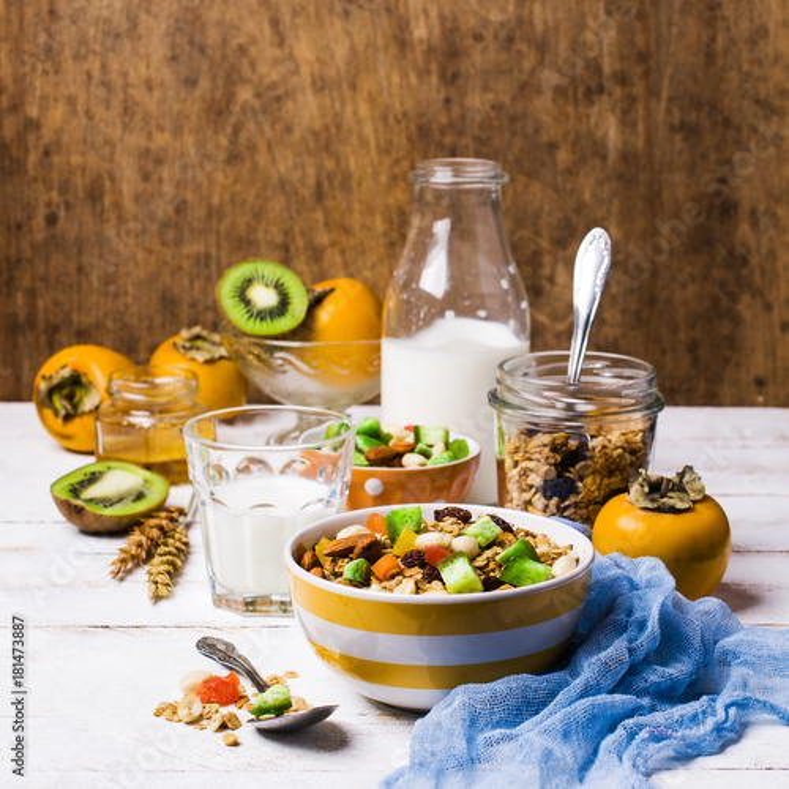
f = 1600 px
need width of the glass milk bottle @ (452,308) 9.0 centimetres
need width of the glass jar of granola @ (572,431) 9.8 centimetres
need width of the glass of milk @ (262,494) 8.3 centimetres
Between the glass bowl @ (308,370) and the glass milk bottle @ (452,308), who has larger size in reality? the glass milk bottle
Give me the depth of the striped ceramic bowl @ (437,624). 70.9 centimetres
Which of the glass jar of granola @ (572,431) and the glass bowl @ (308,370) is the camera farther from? the glass bowl
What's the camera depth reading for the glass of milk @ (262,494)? 85.3 centimetres
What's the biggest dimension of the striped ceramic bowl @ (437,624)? 12.5 centimetres
